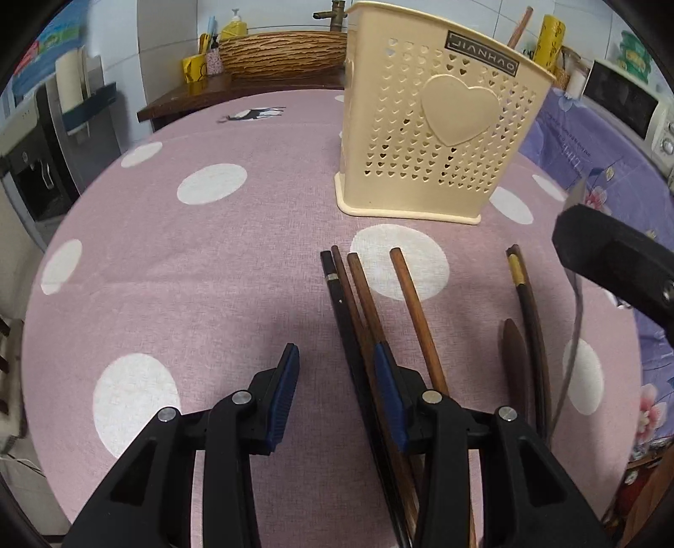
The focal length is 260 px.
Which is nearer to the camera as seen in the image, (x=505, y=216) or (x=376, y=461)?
(x=376, y=461)

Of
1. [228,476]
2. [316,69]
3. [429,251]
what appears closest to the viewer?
[228,476]

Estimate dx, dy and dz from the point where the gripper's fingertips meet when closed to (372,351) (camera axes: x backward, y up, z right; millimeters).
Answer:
(-1, -1, 19)

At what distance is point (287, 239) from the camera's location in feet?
0.57

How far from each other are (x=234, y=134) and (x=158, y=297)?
248 mm

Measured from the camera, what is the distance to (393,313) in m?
0.15

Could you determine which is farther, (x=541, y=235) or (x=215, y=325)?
(x=541, y=235)

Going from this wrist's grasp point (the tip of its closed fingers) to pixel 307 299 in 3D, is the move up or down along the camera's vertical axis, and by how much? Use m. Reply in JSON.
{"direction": "up", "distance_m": 0.025}

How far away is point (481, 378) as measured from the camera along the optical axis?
5.02 inches

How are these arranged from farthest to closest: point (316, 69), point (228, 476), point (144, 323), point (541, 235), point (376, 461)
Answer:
point (316, 69), point (541, 235), point (144, 323), point (376, 461), point (228, 476)

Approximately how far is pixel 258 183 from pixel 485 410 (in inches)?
9.58

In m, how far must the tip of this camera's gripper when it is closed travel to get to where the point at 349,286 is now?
0.04

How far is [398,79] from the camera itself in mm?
107

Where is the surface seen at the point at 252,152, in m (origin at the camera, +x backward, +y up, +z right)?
(-0.247, 0.144, -0.094)

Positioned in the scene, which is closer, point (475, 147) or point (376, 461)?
point (376, 461)

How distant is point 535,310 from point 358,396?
14.3cm

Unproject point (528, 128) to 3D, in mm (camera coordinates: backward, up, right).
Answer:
(-122, 111, 137)

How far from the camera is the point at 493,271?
176mm

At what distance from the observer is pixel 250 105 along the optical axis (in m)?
0.36

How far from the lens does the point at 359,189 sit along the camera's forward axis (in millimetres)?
178

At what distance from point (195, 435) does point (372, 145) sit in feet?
0.57

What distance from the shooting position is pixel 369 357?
0.13 metres

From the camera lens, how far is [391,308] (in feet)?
0.49

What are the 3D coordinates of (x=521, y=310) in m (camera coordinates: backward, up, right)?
(-0.157, -0.020, 0.137)

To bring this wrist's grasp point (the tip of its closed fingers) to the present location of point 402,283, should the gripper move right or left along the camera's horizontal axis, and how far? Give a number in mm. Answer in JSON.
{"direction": "right", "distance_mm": 41}

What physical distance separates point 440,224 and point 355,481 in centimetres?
19.2

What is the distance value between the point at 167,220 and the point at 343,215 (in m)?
0.15
